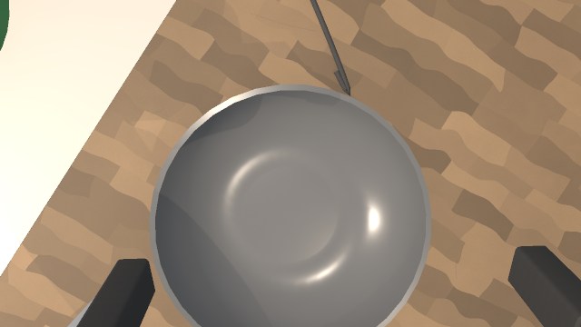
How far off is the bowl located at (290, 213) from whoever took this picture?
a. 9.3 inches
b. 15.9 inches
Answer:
a.
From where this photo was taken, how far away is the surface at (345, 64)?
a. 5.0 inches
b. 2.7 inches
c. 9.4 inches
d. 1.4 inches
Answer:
c.
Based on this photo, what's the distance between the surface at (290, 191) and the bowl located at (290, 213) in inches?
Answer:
0.6 inches
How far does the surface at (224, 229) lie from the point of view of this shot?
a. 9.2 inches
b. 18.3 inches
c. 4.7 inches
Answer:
a.
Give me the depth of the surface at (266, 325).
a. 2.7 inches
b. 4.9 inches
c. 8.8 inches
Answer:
c.
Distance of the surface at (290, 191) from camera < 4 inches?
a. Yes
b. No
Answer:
b.
